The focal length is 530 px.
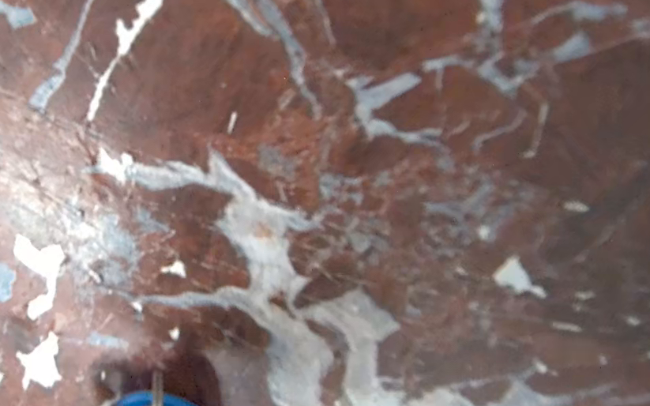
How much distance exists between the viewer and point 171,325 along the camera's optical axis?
109 millimetres

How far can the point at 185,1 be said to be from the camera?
0.282ft

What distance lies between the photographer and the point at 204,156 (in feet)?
0.32

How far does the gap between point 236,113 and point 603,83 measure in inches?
2.31

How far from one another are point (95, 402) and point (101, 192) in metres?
0.05

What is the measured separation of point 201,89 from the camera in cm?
9.2

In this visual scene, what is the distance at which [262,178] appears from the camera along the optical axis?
0.10 metres

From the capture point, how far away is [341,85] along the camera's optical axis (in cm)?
9.6

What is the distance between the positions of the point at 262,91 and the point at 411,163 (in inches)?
1.13

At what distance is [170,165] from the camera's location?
96 mm

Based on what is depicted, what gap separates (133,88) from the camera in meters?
0.09

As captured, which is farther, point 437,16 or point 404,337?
point 404,337

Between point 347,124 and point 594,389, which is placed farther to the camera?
point 594,389

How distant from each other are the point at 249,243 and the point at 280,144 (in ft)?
0.06

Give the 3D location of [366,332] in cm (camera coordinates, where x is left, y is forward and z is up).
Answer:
(-0.6, 11.5, -2.3)

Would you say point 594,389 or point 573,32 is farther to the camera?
point 594,389

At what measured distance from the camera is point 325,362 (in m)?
0.12

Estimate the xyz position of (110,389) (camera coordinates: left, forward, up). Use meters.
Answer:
(0.046, 0.113, -0.038)

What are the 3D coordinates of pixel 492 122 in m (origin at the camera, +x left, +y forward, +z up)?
(-0.026, 0.102, 0.013)

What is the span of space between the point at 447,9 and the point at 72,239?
7.8cm

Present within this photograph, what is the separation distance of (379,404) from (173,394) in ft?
0.14
